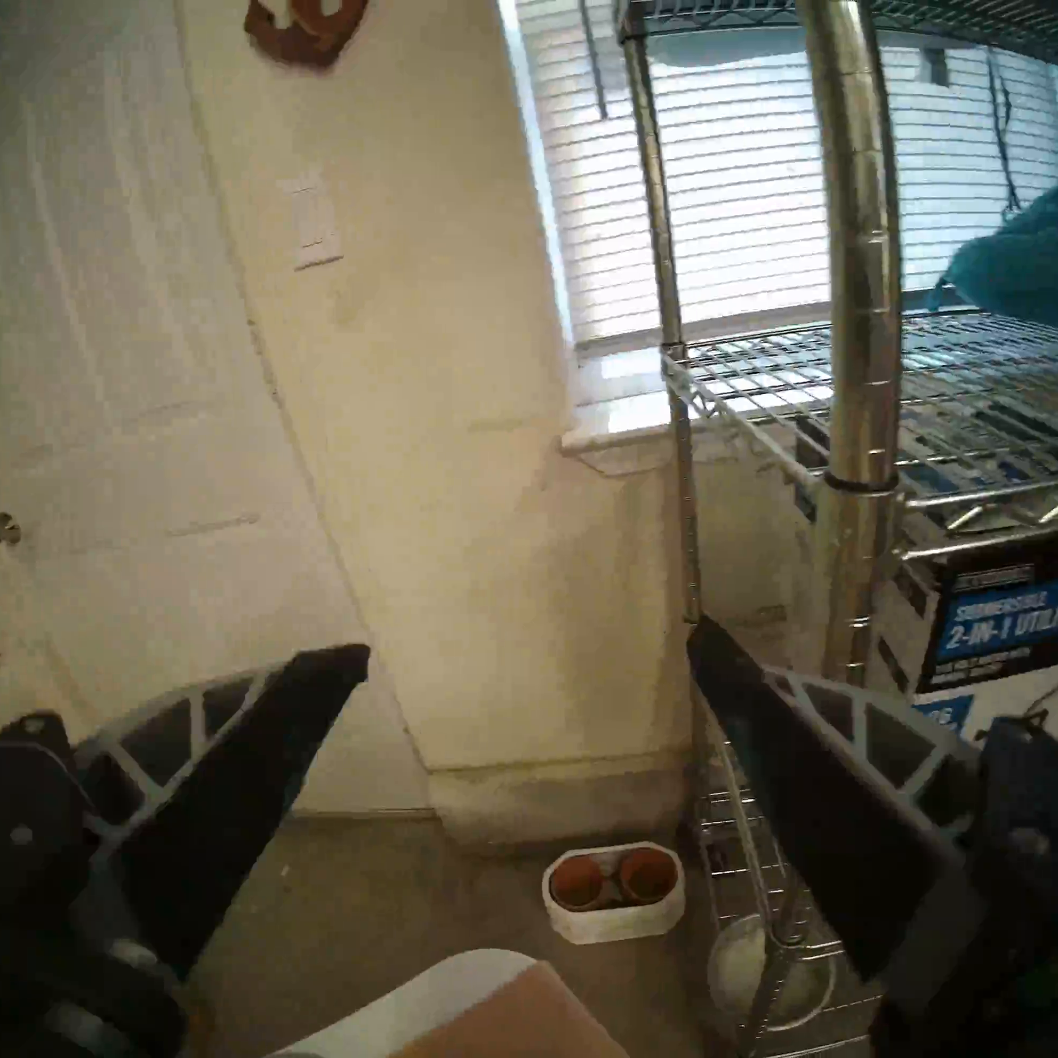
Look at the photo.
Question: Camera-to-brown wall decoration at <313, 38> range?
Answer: About 50.1 cm.

